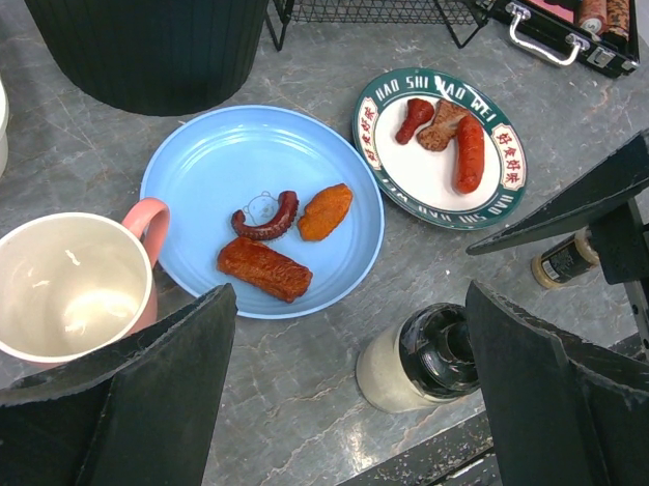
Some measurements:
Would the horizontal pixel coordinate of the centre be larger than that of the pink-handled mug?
Yes
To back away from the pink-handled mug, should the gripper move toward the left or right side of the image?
Right
